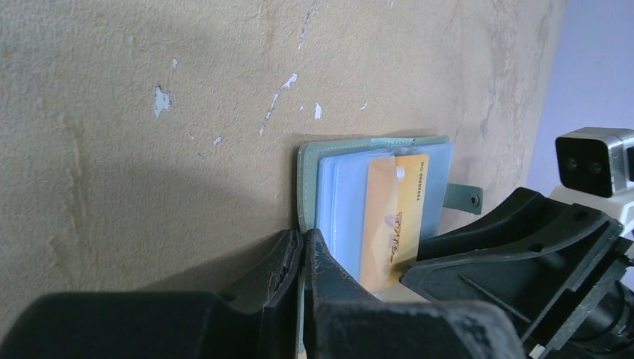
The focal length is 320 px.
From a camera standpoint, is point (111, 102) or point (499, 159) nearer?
point (111, 102)

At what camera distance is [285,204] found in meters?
0.146

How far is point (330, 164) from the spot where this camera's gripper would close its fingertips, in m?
0.036

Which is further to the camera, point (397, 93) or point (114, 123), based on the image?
point (397, 93)

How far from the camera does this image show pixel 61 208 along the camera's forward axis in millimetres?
84

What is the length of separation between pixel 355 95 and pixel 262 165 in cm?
6.8

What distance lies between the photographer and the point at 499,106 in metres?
0.373

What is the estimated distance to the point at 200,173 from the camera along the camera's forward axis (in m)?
0.112

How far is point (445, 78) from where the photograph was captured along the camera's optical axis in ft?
0.815

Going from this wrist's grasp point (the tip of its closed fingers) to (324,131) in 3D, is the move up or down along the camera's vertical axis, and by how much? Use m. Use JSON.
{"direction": "up", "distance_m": 0.050}

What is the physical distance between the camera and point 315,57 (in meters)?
0.141

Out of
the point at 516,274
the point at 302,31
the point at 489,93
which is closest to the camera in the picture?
the point at 302,31

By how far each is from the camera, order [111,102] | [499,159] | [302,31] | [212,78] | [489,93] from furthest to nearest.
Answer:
[499,159]
[489,93]
[302,31]
[212,78]
[111,102]

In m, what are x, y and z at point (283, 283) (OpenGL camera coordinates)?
(-0.010, -0.026, -0.084)

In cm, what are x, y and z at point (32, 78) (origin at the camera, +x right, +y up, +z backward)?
(-6.8, 2.5, -7.5)

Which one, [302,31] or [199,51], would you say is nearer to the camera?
[199,51]

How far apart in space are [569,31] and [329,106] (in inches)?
26.55

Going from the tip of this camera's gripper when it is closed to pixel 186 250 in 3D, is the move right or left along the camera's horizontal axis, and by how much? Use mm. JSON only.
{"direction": "left", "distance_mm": 40}

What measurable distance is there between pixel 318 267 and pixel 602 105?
27.64 inches

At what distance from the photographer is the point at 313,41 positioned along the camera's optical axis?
0.139 metres

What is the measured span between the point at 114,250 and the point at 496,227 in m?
0.225

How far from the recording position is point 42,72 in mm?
76

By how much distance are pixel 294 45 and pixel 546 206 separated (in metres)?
0.207

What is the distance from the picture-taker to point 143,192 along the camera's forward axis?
99 millimetres

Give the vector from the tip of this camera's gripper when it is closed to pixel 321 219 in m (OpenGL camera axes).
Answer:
(0.008, 0.007, -0.005)

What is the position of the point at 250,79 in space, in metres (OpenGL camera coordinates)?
(-0.027, 0.038, -0.119)

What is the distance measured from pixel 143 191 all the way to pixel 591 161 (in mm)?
268
